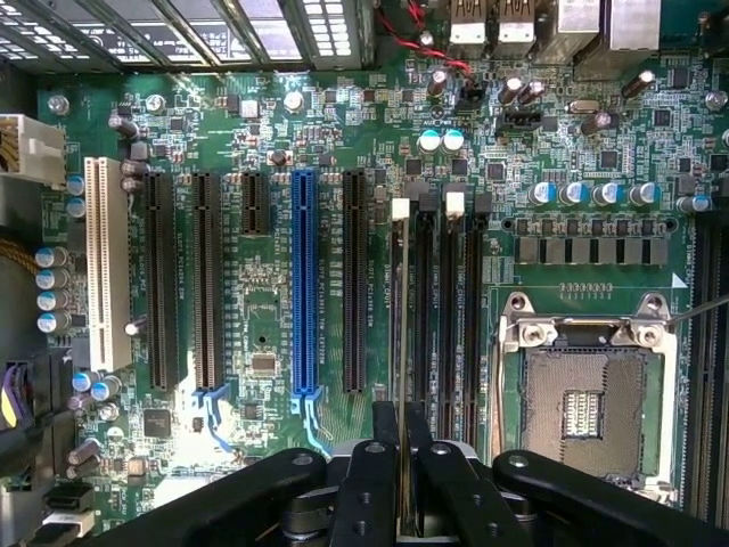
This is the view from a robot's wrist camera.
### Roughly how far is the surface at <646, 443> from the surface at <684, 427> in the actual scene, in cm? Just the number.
1.7

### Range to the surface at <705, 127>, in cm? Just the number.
17.9

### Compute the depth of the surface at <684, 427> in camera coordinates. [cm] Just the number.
18.6

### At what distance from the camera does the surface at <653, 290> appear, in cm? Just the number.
18.3

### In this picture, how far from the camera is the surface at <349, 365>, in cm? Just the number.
18.2

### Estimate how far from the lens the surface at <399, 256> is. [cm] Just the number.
18.5

